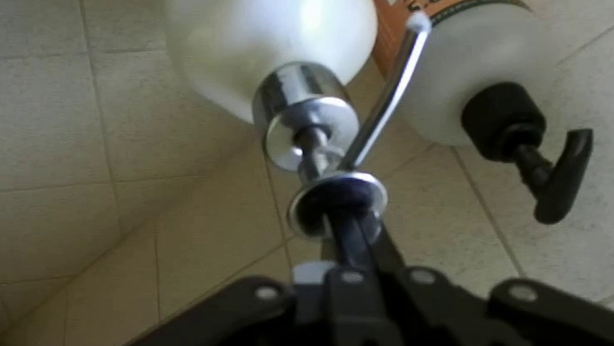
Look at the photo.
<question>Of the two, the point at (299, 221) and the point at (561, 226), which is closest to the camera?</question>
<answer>The point at (299, 221).</answer>
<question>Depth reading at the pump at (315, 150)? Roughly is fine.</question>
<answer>7 inches.</answer>
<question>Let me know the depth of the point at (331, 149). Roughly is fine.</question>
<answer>7 inches.</answer>
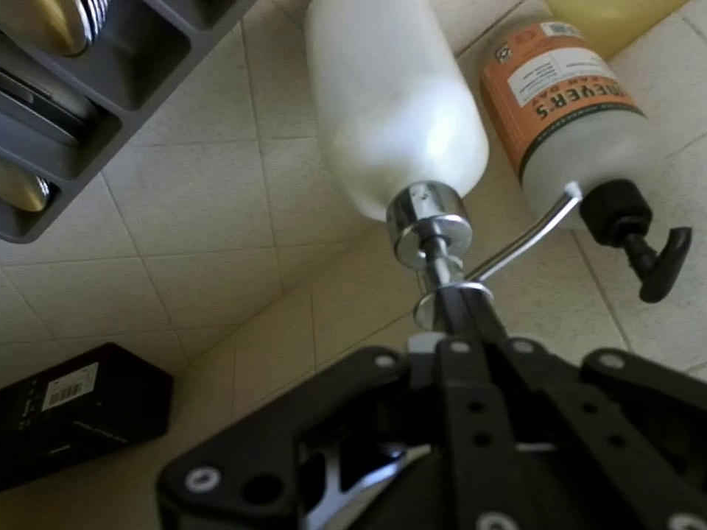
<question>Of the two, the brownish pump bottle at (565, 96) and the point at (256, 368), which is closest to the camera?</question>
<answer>The brownish pump bottle at (565, 96).</answer>
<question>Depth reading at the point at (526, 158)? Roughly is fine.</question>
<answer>11 inches.</answer>
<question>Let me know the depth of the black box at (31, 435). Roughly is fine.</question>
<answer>20 inches.</answer>
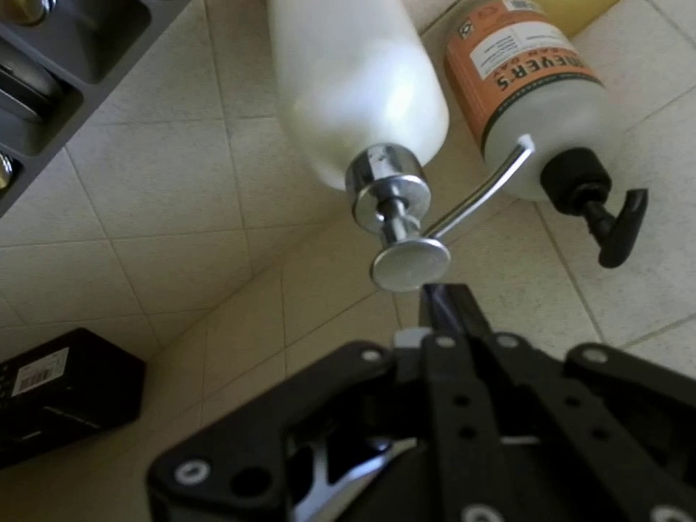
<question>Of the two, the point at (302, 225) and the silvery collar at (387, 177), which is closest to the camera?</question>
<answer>The silvery collar at (387, 177).</answer>
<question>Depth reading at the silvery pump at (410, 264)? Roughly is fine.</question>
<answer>7 inches.</answer>
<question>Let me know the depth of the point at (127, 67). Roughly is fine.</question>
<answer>11 inches.</answer>
